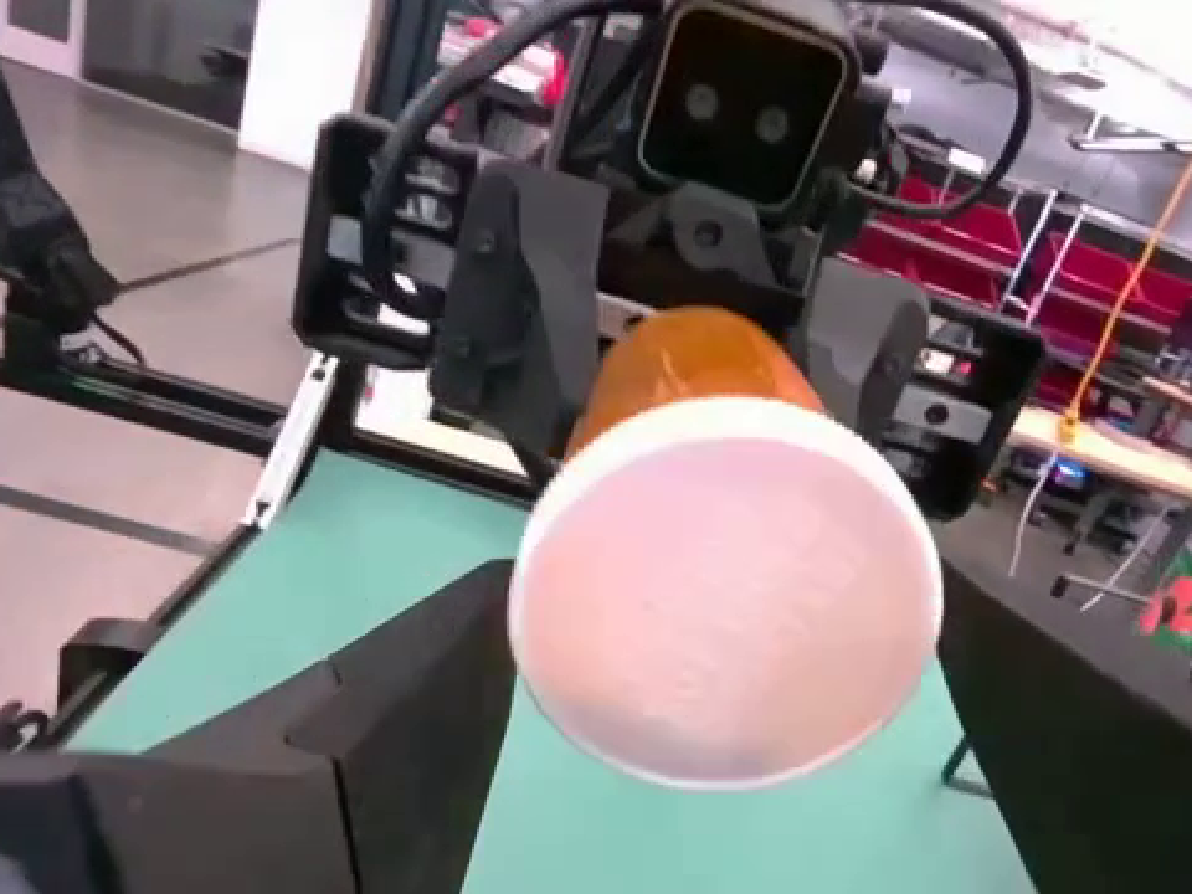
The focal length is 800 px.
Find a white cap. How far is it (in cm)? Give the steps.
Location: (728, 574)
Opposite edges: (510, 593), (939, 593)
Apparent span = 939 - 510 = 429 px
True span ~ 4.5 cm
Distance from the camera = focal length * true span / apparent span = 800 * 4.5 / 429 = 8.4 cm
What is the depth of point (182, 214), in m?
4.024
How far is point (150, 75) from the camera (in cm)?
501.4
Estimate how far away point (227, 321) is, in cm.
309.9
